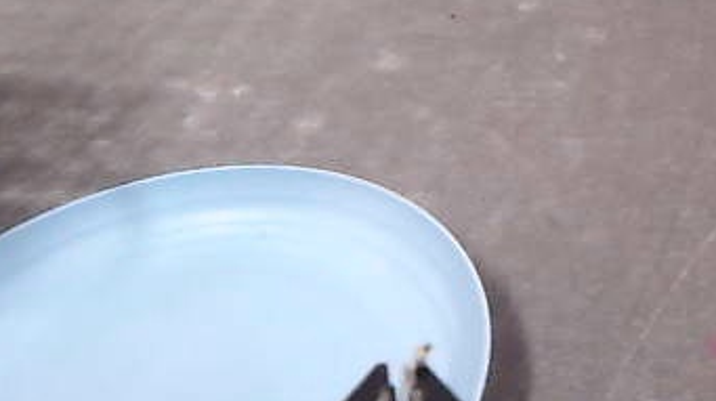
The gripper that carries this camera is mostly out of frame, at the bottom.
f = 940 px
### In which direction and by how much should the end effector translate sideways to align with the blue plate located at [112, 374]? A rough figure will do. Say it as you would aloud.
Left by ninety-three millimetres

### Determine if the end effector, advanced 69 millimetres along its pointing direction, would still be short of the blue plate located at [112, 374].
Yes

